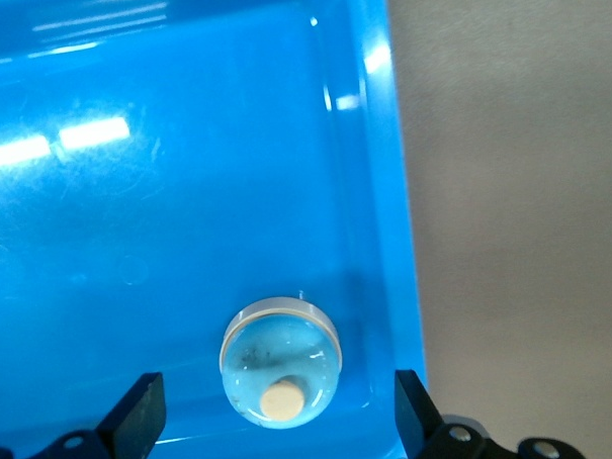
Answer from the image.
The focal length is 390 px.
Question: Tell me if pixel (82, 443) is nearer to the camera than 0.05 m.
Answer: no

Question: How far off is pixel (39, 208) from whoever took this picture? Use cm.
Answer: Roughly 19.1 cm from the viewpoint.

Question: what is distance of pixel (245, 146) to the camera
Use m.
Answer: The camera is 0.186 m from pixel (245, 146).

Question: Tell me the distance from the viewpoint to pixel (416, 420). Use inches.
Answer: The depth is 4.6 in.

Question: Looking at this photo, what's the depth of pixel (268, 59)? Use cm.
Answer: Around 17.6 cm.

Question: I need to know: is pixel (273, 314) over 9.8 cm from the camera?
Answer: yes

